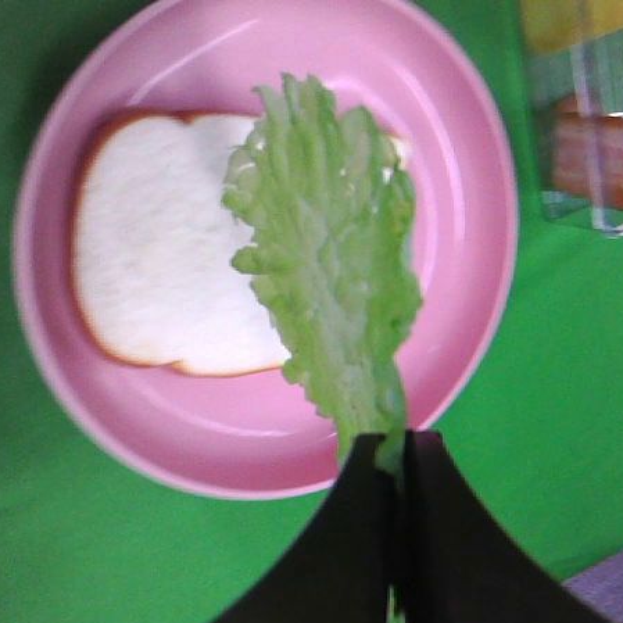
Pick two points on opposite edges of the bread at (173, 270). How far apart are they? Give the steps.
Physical span: about 9.6 cm
Edge pixels: (152, 115), (187, 373)
Span in the image = sqrt((187 - 152)^2 + (373 - 115)^2) = 260 px
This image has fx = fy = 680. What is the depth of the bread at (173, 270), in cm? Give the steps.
Depth = focal length * physical span / span in the image = 680 * 9.6 / 260 = 25.1 cm
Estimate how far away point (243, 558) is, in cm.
31.2
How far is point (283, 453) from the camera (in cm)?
29.8
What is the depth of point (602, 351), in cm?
41.6
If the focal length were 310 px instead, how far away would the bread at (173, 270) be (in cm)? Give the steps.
Depth = focal length * physical span / span in the image = 310 * 9.6 / 260 = 11.4 cm
